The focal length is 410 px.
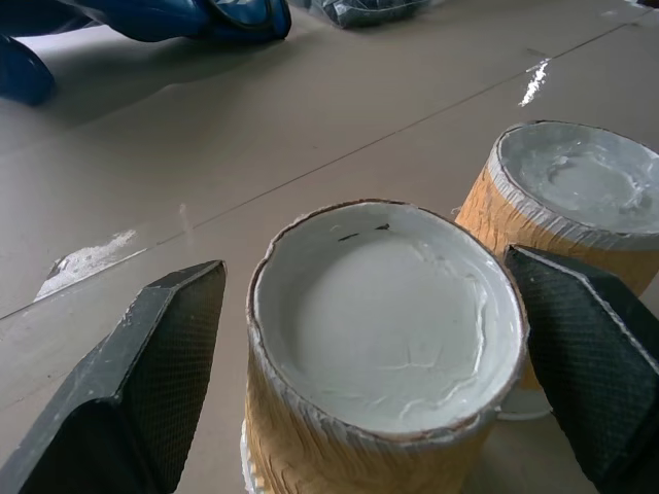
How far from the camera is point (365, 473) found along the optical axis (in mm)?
71

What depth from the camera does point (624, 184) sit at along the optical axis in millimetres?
116

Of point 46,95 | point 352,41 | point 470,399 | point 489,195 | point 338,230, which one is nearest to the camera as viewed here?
point 470,399

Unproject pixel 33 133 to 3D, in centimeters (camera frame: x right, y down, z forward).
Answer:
(-20.6, -8.0, 27.6)

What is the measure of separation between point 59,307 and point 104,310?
0.78 inches

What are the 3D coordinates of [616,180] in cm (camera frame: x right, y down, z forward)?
(8.3, -2.0, 11.7)

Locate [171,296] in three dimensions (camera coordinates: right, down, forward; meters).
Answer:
(-0.029, 0.009, 0.074)

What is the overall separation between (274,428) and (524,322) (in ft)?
0.17

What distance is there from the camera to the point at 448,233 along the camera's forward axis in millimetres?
89

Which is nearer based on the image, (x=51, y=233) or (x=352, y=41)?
(x=51, y=233)

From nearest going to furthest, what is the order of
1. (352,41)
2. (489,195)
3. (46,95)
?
(489,195) → (46,95) → (352,41)

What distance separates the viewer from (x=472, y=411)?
0.07 meters

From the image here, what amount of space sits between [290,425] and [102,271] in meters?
0.16

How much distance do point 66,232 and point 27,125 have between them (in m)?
0.13

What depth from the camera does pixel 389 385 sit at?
0.230 feet

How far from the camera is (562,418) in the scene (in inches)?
3.04

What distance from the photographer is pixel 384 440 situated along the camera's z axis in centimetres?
6.3

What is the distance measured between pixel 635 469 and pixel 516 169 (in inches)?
3.22

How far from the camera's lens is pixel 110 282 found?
18.5 centimetres

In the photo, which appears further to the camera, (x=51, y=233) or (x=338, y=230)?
(x=51, y=233)

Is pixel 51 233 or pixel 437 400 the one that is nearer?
pixel 437 400

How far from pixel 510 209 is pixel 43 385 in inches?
6.72

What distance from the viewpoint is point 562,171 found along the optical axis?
0.12 m
